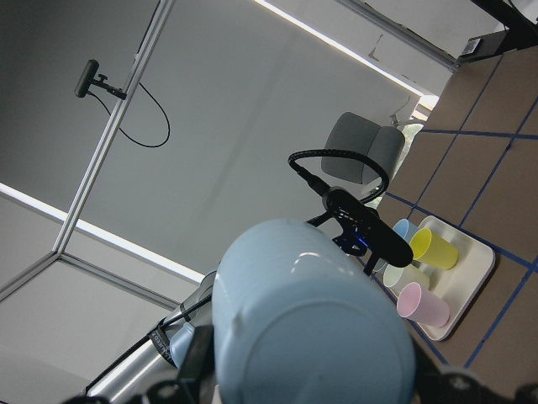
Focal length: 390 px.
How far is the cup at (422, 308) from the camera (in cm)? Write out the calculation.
Real span ≈ 6.6 cm
Edges: (416, 321), (431, 292)
Span in the image = √((431 − 416)² + (321 − 292)²) = 33 px
Depth = focal length × real span ÷ span in the image = 390 × 6.6 ÷ 33 = 78.0 cm
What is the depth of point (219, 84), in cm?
227.8
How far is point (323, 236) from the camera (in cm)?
16.9
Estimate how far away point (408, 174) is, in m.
1.27
